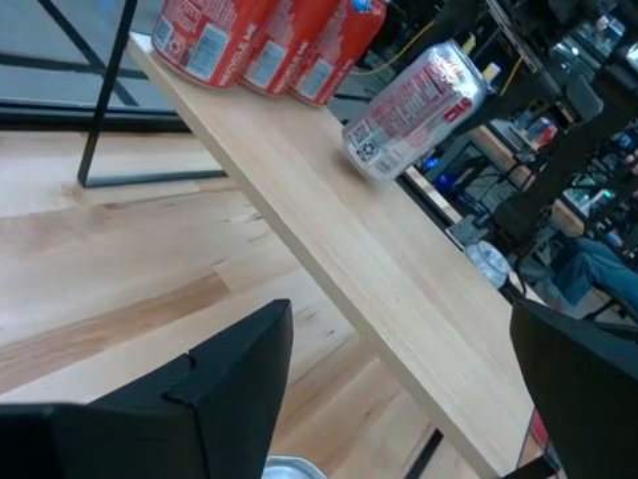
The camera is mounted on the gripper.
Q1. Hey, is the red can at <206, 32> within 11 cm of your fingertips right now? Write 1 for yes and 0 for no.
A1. 0

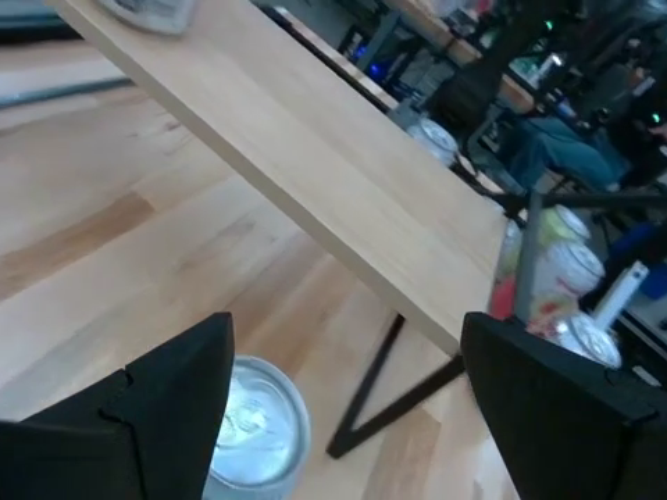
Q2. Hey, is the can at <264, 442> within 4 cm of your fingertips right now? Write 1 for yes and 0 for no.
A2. 0

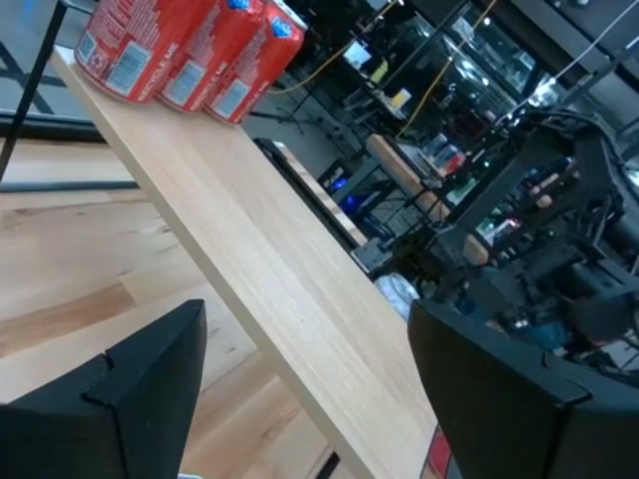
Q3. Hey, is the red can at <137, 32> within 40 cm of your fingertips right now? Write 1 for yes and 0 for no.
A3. 1

